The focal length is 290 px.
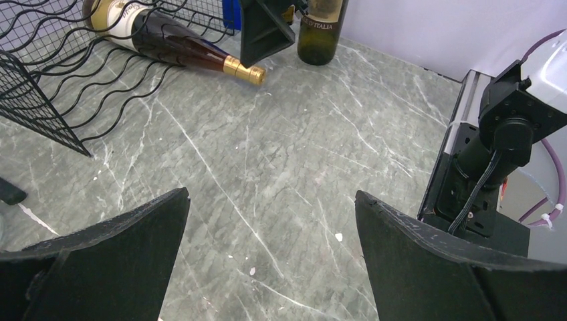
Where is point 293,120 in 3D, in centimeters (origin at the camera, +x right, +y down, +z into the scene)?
(1.7, -6.5, 45.0)

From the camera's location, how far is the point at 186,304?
27.8 cm

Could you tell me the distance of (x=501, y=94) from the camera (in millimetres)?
311

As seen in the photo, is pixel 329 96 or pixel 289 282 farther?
pixel 329 96

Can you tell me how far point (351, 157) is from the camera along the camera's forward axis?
1.357 ft

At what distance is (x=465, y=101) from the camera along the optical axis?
52.5 cm

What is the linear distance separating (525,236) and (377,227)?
362 mm

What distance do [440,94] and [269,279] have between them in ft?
1.493

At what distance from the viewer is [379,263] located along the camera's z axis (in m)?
0.112

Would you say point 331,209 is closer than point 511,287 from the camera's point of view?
No

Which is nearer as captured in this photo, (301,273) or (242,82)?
(301,273)

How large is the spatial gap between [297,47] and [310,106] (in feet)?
0.494

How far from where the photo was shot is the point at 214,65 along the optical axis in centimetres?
45.9

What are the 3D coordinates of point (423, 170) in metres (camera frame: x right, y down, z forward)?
(0.201, 0.012, 0.411)

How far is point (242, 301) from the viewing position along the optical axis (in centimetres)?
28.4

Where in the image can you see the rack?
(41, 80)

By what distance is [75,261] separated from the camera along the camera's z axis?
0.225 feet

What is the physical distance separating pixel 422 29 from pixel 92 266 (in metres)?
0.683
